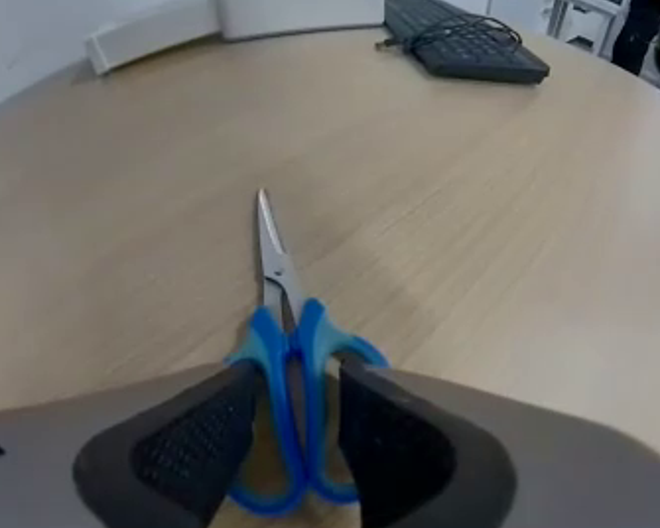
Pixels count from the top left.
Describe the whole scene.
A pair of scissors lies on a light wooden table, with its handles between two dark gripper fingers at the bottom of the view. A dark keyboard with its cable bunched on top sits farther back, near some white objects. Part of a room is visible beyond the table at the upper right.
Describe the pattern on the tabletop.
Fine, light wood grain
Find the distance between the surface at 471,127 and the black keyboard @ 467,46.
~15.2 centimetres
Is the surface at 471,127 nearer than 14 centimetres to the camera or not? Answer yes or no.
no
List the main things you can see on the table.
I can see a pair of scissors, a keyboard with a coiled cable, and some white objects near the back edge.
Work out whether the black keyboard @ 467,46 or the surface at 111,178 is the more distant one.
the black keyboard @ 467,46
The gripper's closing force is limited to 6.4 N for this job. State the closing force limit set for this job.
The closing force limit is 6.4 N.
